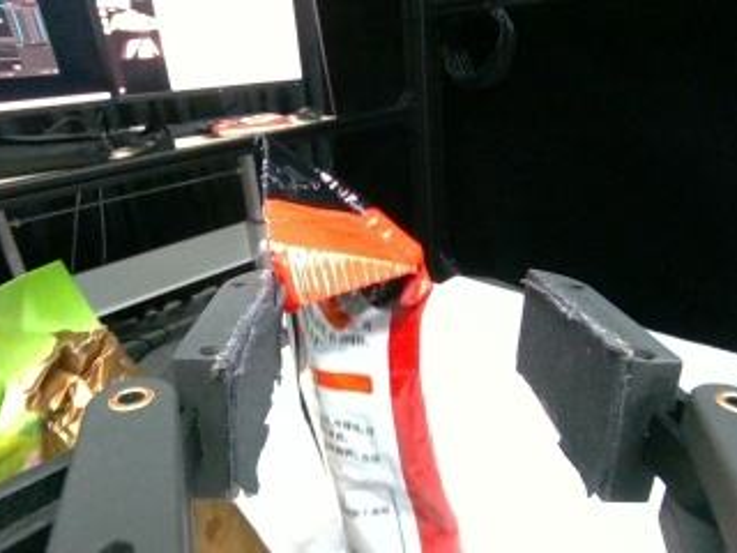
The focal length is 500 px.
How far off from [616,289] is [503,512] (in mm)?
1183

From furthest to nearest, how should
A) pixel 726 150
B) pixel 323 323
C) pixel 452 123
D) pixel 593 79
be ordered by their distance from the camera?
pixel 452 123, pixel 593 79, pixel 726 150, pixel 323 323

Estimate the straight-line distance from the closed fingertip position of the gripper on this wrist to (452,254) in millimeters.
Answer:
1601

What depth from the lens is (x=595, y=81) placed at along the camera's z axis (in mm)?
1178

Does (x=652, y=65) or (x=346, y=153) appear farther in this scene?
(x=346, y=153)

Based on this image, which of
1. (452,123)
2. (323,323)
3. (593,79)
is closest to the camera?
(323,323)

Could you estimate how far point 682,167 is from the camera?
110.8 centimetres

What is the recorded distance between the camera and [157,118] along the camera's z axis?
160.2 centimetres

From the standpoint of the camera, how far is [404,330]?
0.095m

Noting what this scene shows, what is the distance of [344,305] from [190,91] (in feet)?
5.274

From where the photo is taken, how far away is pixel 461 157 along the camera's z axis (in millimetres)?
1521

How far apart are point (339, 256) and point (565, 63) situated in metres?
1.330

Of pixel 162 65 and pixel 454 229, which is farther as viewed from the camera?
pixel 454 229

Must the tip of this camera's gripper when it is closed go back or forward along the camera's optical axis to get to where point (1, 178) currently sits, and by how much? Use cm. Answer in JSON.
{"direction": "forward", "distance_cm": 83.5}

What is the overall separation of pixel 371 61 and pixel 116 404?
144.8cm

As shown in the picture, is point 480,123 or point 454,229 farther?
point 454,229

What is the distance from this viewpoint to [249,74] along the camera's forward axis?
162.2cm

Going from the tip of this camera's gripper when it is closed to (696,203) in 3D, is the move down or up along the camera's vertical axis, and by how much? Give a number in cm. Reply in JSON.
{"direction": "up", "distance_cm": 16.8}

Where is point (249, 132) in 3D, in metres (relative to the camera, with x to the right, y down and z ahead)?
(-0.295, -0.358, 1.236)

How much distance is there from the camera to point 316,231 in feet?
0.278

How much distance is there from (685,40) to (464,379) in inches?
40.10

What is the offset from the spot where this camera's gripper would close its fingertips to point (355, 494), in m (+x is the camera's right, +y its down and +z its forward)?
(-0.010, 0.049, 0.016)

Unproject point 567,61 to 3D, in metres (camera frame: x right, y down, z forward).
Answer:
(0.478, -0.517, 1.206)

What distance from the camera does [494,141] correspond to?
1.421 metres

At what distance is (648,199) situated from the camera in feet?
3.876

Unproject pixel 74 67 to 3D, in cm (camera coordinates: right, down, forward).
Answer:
(-77.0, -54.7, 128.4)

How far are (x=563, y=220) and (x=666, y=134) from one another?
32.4 centimetres
